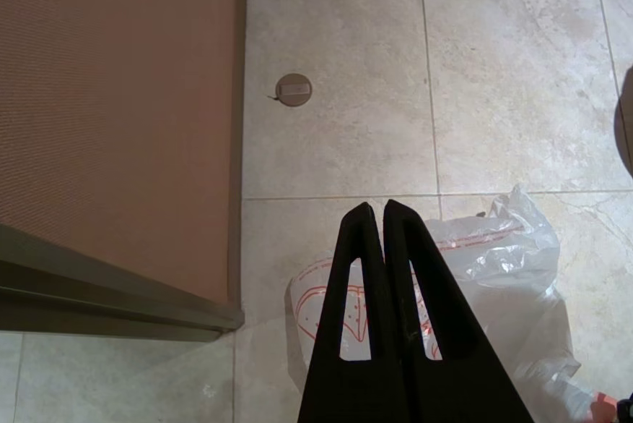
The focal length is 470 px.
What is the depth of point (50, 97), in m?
0.242
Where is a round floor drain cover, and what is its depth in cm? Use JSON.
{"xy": [294, 87], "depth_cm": 74.7}
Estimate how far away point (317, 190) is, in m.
0.702
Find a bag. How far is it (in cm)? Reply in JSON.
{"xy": [499, 248], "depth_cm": 57.4}
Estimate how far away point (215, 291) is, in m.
0.542
